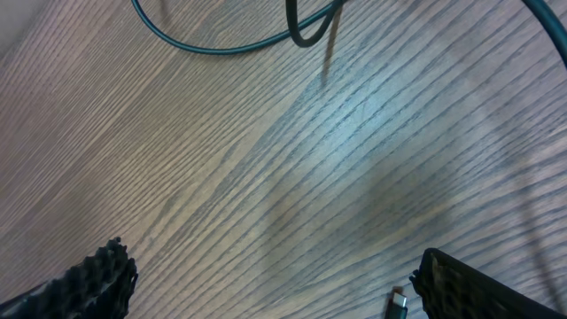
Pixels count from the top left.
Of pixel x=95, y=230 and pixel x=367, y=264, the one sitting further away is pixel x=95, y=230.
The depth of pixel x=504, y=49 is 6.8 inches.
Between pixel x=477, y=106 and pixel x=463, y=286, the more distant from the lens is pixel x=477, y=106.
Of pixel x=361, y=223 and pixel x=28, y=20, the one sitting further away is pixel x=28, y=20.
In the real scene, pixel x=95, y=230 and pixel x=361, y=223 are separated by 9.8 inches, point to point.
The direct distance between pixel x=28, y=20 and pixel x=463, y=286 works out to 17.0 inches.
